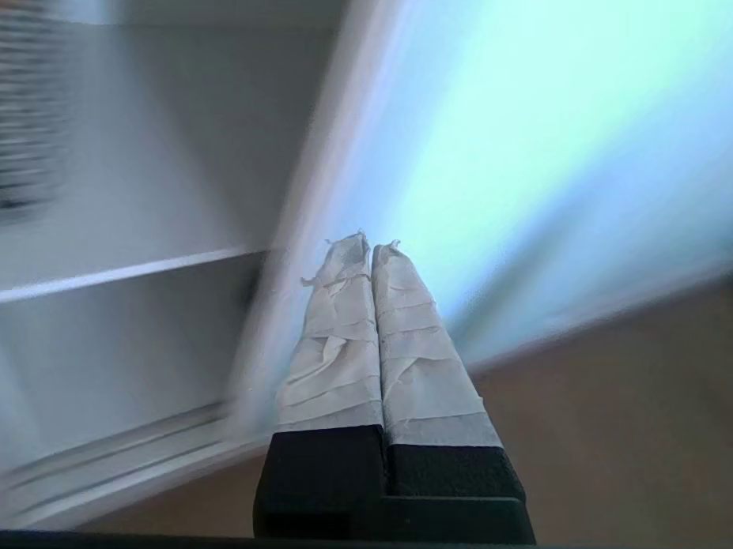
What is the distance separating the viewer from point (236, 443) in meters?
0.884

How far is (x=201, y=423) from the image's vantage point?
899mm

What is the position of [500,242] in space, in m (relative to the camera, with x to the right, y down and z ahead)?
(0.174, -0.042, 0.694)

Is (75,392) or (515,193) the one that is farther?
(75,392)

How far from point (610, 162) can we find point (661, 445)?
0.999m

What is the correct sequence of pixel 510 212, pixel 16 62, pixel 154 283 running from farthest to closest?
pixel 154 283 > pixel 510 212 > pixel 16 62

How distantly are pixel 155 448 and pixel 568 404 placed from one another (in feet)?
3.251

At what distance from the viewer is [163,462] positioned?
83.5 cm

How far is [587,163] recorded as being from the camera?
63.6 centimetres

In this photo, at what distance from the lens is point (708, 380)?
154.5cm

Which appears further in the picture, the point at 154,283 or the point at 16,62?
the point at 154,283

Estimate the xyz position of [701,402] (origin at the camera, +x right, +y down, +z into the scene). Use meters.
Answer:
(0.911, 0.351, 1.487)

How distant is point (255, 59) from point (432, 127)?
0.610 m

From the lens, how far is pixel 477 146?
0.513 meters

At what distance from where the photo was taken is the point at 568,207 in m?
0.705

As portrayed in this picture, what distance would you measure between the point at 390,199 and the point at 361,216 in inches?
1.29

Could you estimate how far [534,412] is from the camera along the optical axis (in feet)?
4.177

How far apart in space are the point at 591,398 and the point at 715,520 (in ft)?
1.164

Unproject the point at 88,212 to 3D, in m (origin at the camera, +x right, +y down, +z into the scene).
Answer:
(-0.345, -0.077, 0.603)

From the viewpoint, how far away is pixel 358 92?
1.274 ft

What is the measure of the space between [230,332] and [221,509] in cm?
33.7

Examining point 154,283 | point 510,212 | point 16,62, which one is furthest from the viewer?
point 154,283

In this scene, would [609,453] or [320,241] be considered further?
[609,453]
